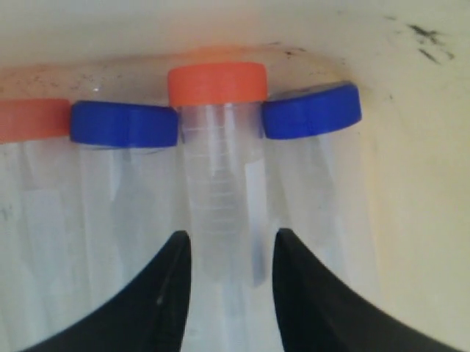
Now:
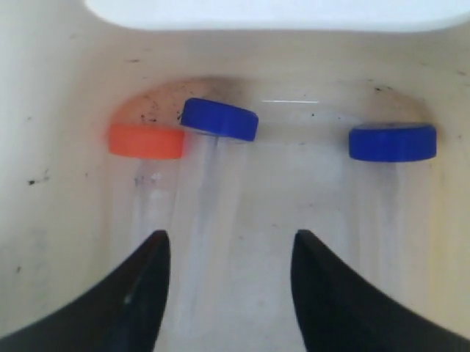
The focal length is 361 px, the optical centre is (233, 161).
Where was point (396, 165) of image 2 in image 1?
[320, 137]
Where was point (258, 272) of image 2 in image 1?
hidden
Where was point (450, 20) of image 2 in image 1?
out of view
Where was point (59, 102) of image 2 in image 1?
out of view
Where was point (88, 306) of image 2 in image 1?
on the gripper
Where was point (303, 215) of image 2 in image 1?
[227, 215]
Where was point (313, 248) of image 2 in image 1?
on the gripper
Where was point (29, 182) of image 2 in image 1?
out of view
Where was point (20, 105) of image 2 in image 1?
out of view
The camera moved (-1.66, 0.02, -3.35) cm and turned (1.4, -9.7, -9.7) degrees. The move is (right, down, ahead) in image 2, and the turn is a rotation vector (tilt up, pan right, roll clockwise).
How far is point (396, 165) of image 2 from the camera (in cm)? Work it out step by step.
Match in image 1: (320, 137)
Lens distortion: small
Corrected for the turn = (320, 137) rotated by (-1.4, 9.7, 9.7) degrees = (390, 166)
Parallax in x = 390 - 396 = -6 px, too small to triangulate
Depth by eye ≈ 16.6 cm
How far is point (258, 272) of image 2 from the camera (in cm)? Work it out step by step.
Match in image 1: hidden, so can't triangulate
Depth by eye ≈ 18.8 cm
